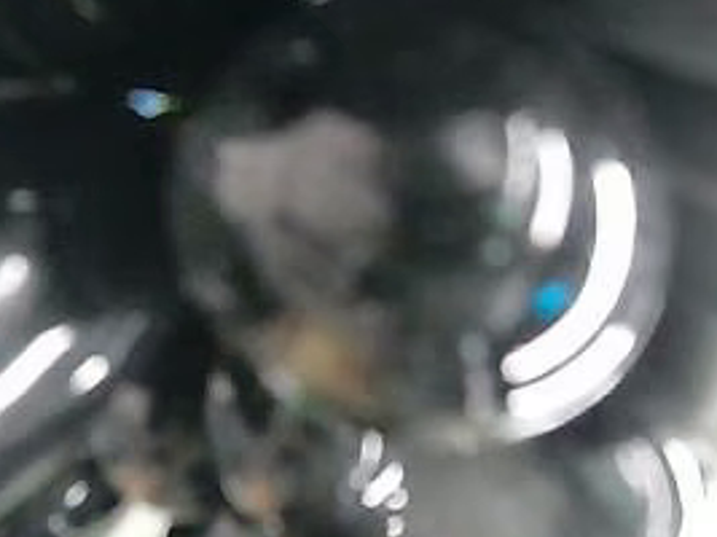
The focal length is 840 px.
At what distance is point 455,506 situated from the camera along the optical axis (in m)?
0.078

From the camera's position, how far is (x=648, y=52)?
0.061 meters

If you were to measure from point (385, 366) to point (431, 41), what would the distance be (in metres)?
0.021

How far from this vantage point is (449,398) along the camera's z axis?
5.5cm

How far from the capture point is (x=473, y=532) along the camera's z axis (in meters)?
0.078

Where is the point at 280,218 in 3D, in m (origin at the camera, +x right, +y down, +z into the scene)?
(-0.005, -0.003, 0.055)

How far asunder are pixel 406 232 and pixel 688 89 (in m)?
0.025

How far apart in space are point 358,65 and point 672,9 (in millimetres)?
22

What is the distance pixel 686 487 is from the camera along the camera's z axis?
8.5 cm

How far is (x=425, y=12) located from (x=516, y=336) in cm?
2.2

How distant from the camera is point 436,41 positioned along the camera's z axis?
5.5 centimetres

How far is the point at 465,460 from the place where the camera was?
7.8 cm

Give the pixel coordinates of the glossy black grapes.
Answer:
(388, 240)

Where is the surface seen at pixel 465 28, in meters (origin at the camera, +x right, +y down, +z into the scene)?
(0.007, -0.016, 0.056)

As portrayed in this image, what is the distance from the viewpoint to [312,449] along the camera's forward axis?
6.8 cm
